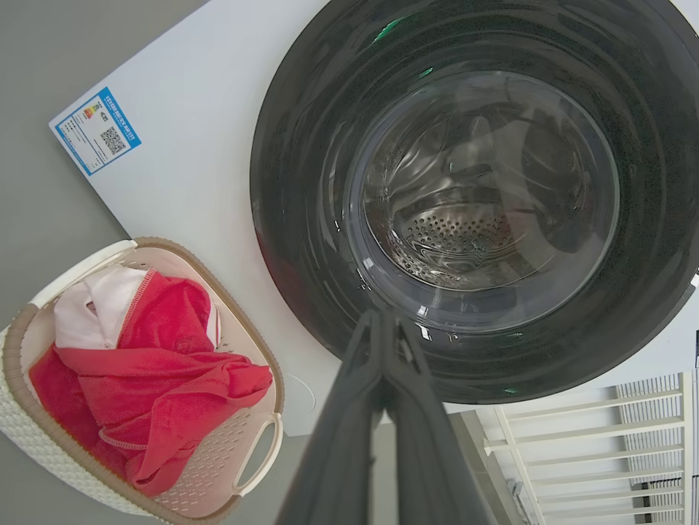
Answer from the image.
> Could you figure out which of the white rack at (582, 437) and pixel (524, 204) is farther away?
the white rack at (582, 437)
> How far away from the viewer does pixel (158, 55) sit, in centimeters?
about 36.2 cm
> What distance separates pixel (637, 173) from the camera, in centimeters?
about 28.6 cm
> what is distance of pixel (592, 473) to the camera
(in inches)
about 53.4 in
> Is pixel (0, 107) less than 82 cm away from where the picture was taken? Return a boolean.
true
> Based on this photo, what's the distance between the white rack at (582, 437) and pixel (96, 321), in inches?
about 62.7 in
